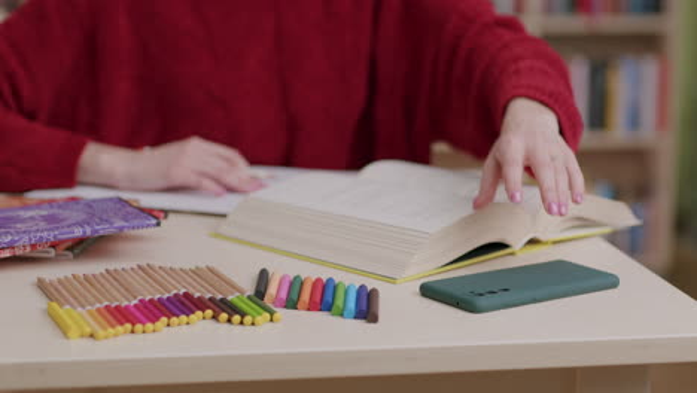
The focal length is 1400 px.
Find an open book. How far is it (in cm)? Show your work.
Position in the image: (405, 221)
Endpoints: (224, 221), (635, 221)
Span in pixels = 635 − 224 = 411 px
Actual span ≈ 34.4 cm
Distance from the camera = focal length × actual span / span in pixels = 1400 × 34.4 / 411 = 117.2 cm
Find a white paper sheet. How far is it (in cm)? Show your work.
Position in the image: (174, 195)
Endpoints: (29, 195), (314, 171)
Span in pixels = √((314 − 29)² + (195 − 171)²) = 286 px
Actual span ≈ 27.6 cm
Distance from the camera = focal length × actual span / span in pixels = 1400 × 27.6 / 286 = 135.1 cm
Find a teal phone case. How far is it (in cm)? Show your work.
Position in the image: (519, 286)
Endpoints: (423, 295), (617, 277)
Span in pixels = √((617 − 423)² + (295 − 277)²) = 195 px
Actual span ≈ 14.5 cm
Distance from the camera = focal length × actual span / span in pixels = 1400 × 14.5 / 195 = 104.1 cm
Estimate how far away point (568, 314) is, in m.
1.00
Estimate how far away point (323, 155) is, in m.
1.69
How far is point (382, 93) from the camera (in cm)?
168.7
